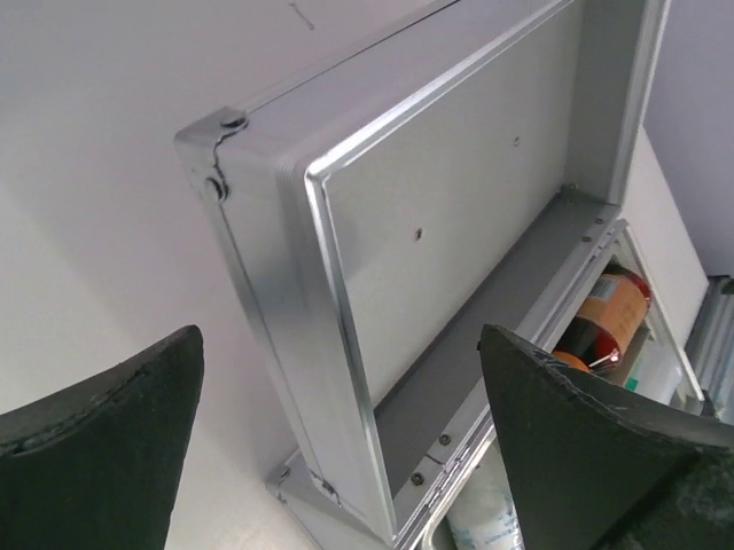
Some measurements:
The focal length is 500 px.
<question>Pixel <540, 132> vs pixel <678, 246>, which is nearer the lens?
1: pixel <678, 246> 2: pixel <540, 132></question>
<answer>2</answer>
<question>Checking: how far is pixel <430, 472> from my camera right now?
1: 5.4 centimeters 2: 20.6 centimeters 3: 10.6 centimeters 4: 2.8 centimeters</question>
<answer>2</answer>
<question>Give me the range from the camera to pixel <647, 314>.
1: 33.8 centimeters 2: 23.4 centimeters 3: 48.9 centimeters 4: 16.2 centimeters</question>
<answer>1</answer>
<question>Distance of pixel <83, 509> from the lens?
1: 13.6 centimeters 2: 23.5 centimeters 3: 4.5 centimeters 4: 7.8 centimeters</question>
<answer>4</answer>
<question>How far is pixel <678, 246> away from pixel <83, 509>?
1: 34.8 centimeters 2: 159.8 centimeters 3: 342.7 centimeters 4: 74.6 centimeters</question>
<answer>4</answer>
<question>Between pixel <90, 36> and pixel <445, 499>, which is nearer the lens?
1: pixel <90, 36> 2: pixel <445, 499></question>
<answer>2</answer>
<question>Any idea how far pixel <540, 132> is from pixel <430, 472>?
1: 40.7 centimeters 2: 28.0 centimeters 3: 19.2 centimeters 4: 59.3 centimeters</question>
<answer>3</answer>
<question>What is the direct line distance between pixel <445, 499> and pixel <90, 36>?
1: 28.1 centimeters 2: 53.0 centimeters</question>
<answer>1</answer>
